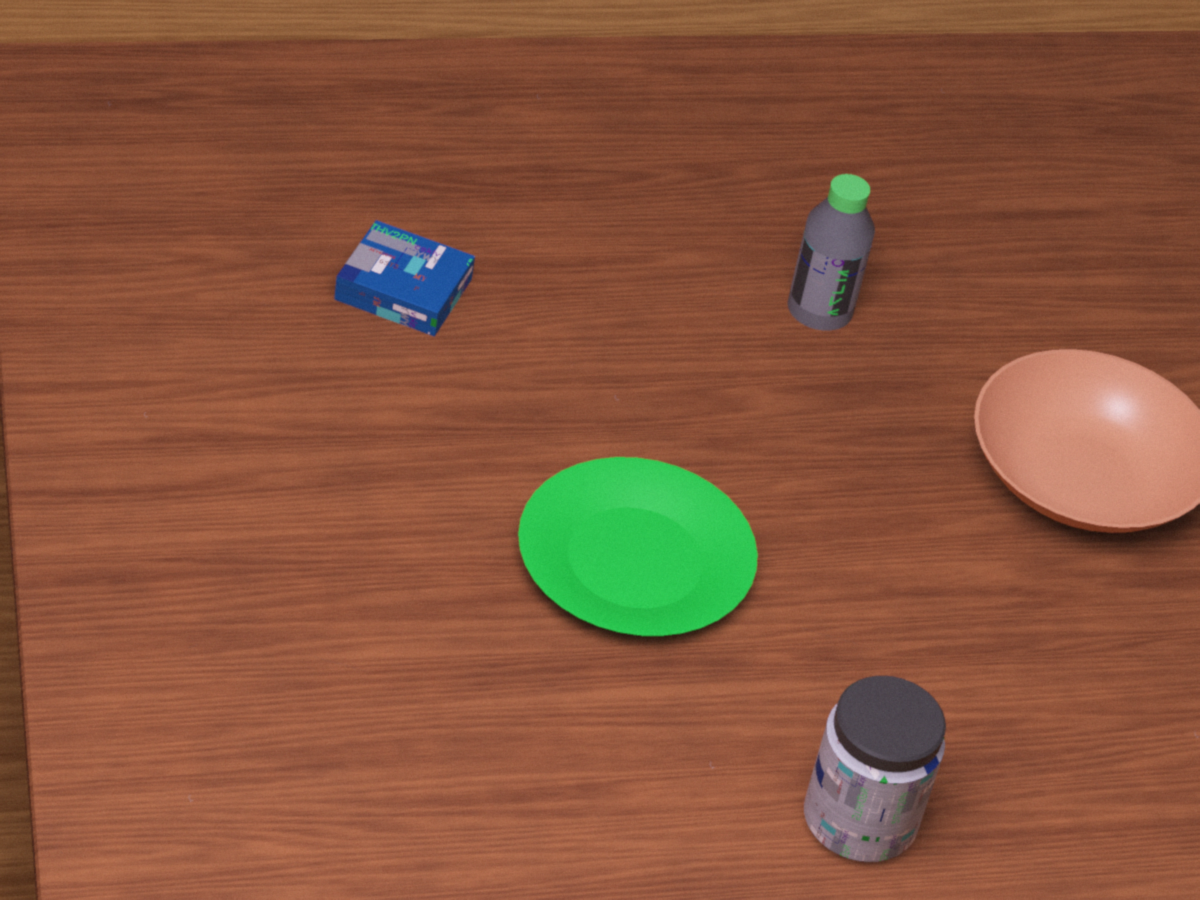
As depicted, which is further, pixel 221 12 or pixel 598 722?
pixel 221 12

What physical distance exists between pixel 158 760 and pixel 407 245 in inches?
20.37

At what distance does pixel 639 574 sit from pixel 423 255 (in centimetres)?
33.4

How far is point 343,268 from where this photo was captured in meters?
2.375

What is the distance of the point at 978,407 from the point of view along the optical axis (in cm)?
233.4

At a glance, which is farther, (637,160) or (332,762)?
(637,160)

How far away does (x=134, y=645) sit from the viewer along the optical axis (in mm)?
2125

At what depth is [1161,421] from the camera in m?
2.381

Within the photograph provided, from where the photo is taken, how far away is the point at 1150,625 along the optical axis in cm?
226.3

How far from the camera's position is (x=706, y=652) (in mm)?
2189

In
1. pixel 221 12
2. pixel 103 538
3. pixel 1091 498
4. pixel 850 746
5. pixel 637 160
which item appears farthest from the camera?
pixel 221 12

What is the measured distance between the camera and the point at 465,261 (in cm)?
239.9

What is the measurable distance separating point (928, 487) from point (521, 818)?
45.2 centimetres

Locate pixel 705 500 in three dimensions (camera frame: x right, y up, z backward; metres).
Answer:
(0.076, -0.037, -2.271)

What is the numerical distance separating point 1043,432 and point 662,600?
0.359m

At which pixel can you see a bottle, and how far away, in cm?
(833, 256), 238.2 cm

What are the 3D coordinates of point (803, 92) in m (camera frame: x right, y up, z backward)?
(0.171, 0.301, -2.640)

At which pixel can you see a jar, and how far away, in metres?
[875,768], 2.009 metres

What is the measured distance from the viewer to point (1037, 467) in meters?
2.356
